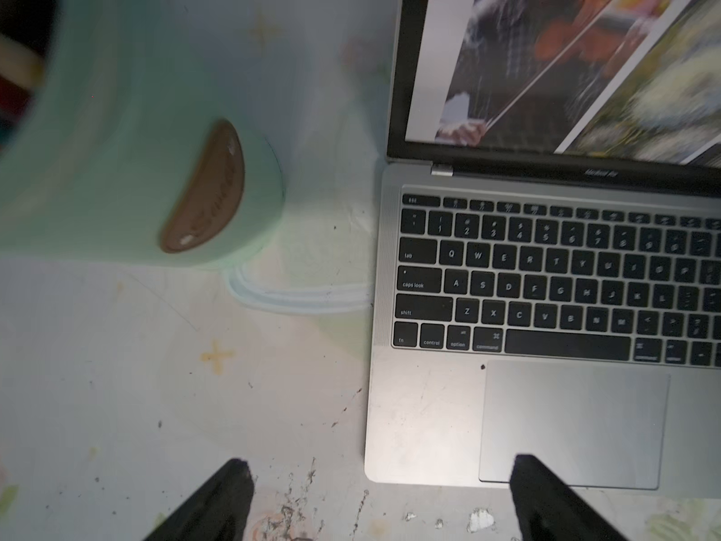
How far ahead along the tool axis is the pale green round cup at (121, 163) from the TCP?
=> 27 mm
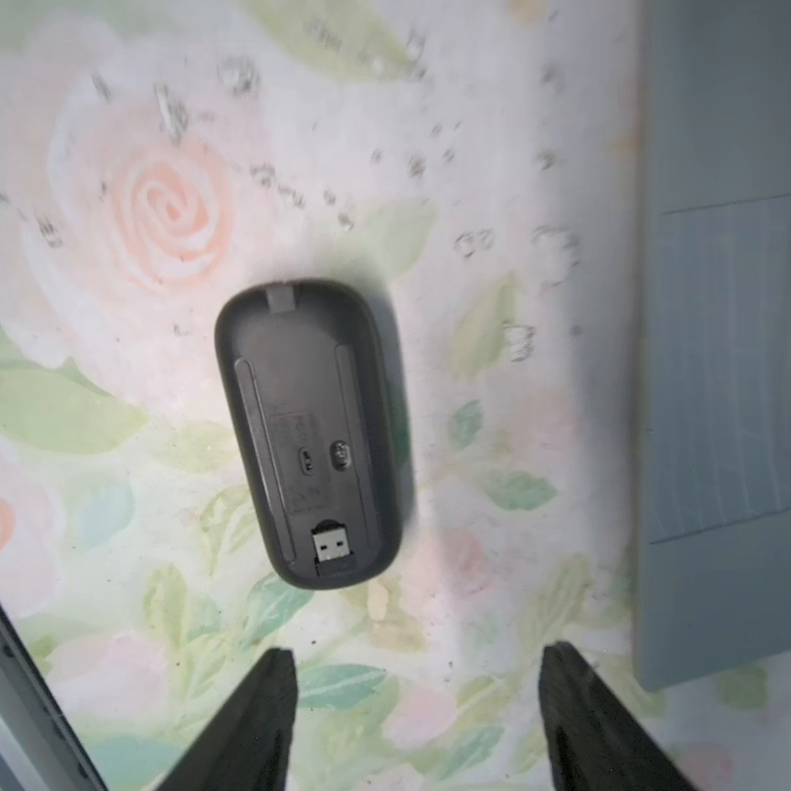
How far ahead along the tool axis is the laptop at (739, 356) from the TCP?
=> 123 mm
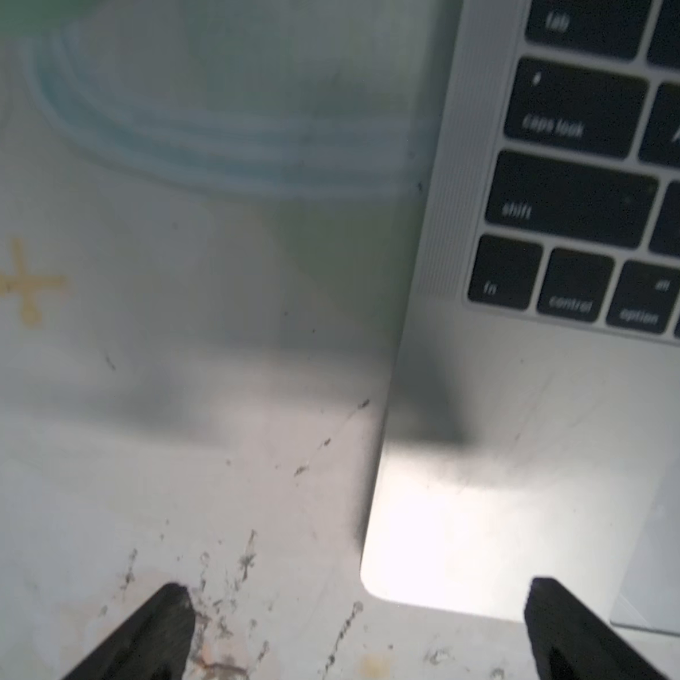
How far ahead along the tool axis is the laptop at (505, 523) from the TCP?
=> 26 mm
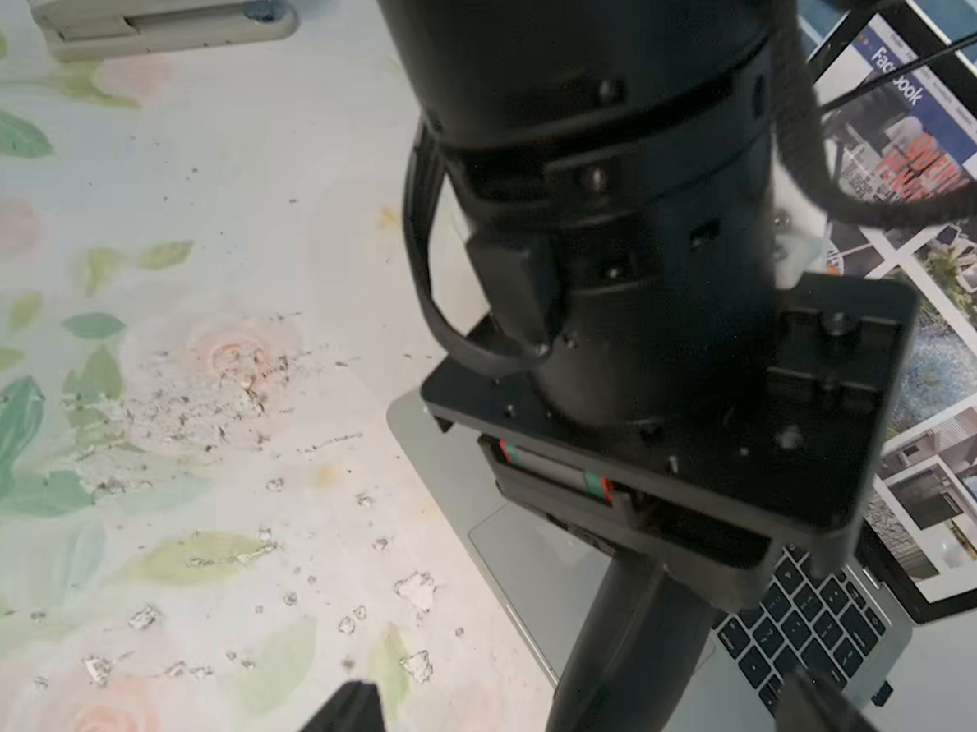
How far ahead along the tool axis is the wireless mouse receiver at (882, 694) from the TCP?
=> 174 mm
